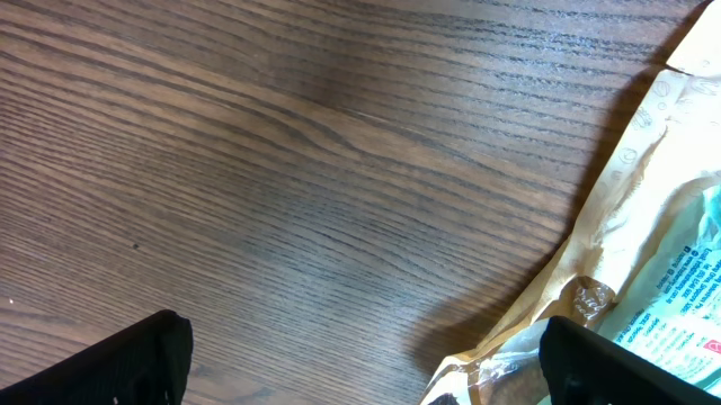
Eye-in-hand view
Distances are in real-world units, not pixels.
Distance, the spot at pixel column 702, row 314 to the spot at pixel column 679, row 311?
approximately 0.006 m
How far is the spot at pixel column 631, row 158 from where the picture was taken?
approximately 0.134 m
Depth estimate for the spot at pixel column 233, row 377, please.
approximately 0.210 m
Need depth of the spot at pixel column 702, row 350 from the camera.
approximately 0.120 m
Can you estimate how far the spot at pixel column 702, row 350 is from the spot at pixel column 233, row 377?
approximately 0.213 m
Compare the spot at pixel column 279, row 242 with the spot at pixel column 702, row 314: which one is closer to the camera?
the spot at pixel column 702, row 314
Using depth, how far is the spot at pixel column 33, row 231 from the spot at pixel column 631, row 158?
approximately 0.282 m
